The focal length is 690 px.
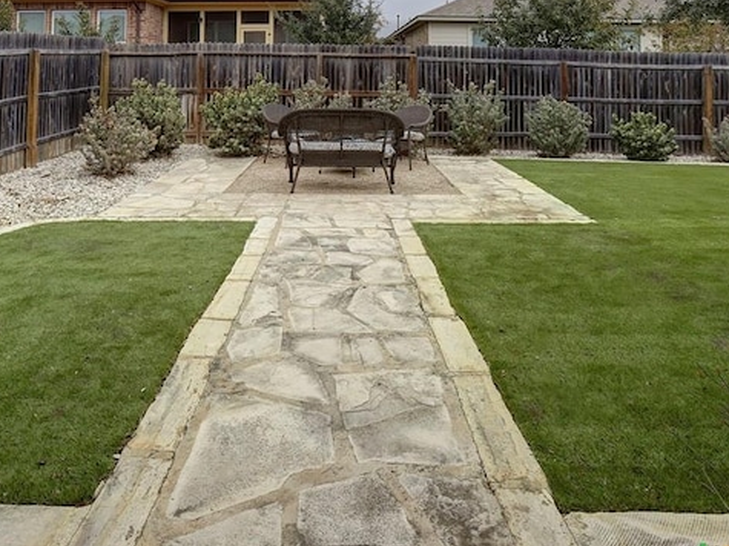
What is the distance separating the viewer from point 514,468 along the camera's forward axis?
2.38m

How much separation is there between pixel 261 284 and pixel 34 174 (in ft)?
21.1

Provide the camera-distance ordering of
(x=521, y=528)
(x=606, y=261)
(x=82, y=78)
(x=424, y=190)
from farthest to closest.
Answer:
(x=82, y=78) → (x=424, y=190) → (x=606, y=261) → (x=521, y=528)

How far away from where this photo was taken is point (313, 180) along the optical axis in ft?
30.3

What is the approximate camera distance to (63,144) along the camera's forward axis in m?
11.2

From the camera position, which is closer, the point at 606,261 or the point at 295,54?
the point at 606,261

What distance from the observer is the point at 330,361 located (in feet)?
10.8

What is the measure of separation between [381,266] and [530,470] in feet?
9.12

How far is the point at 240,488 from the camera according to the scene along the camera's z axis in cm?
223

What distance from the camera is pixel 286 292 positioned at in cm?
437

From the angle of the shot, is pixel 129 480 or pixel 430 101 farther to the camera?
pixel 430 101

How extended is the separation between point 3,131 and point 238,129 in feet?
11.9

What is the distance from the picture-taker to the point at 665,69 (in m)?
13.7

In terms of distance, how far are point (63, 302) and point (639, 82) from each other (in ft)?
41.7

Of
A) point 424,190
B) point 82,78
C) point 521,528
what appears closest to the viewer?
point 521,528

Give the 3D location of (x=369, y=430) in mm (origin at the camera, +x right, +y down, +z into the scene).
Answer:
(16, 598, 2648)

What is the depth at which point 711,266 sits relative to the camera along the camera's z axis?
16.2ft

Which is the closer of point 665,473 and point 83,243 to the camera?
point 665,473

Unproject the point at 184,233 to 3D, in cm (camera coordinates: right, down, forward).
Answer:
(-156, -34, 592)

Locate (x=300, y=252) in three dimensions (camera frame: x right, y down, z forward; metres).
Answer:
(-0.50, -0.16, 5.36)

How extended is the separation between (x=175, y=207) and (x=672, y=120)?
10682 millimetres

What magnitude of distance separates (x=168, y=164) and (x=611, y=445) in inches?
369

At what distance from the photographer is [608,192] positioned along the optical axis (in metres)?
8.51
